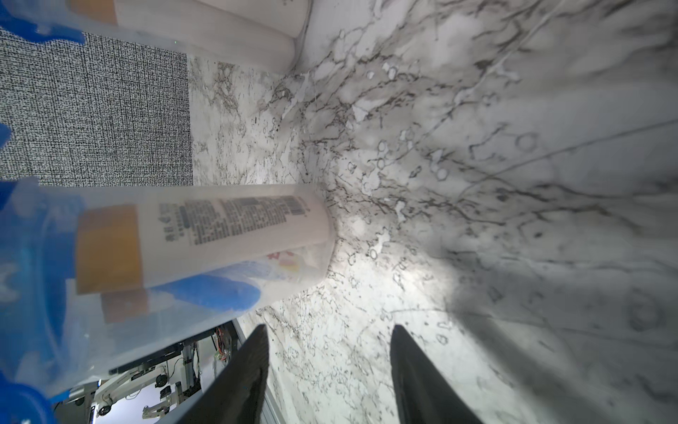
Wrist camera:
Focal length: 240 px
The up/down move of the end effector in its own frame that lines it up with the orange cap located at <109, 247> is 4cm up.
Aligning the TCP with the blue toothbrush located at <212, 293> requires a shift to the left.
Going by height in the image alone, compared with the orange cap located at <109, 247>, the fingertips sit lower.
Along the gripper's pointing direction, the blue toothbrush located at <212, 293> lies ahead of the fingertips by 2cm.
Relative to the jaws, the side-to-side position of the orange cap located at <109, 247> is 8cm left.
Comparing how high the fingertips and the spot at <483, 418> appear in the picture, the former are higher.
